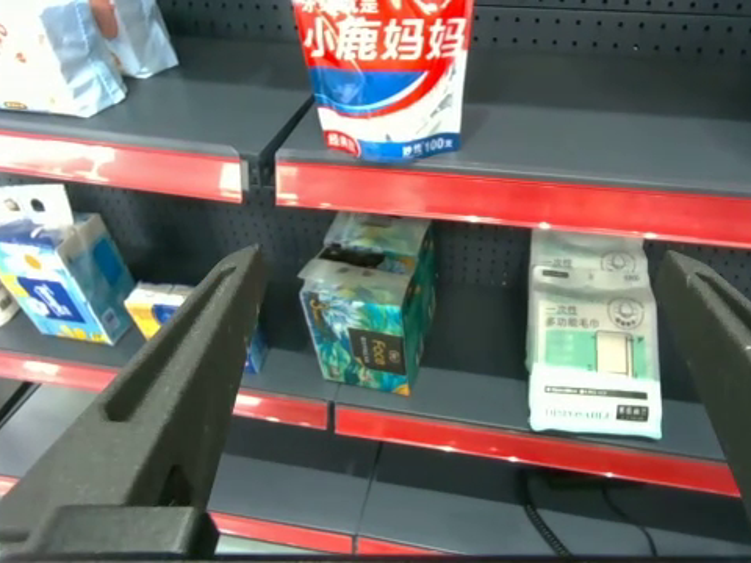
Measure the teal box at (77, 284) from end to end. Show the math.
Actual size ≈ 20.3 cm
Endpoints: (28, 219), (117, 338)
Apparent size = √((117 − 28)² + (338 − 219)²) = 149 px
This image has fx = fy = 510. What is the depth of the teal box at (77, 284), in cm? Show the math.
Depth = focal length × actual size ÷ apparent size = 510 × 20.3 ÷ 149 = 69.5 cm
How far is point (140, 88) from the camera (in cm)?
55.6
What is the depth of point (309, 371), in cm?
75.2
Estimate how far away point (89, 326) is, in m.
0.752
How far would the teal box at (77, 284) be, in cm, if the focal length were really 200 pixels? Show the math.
Depth = focal length × actual size ÷ apparent size = 200 × 20.3 ÷ 149 = 27.2 cm
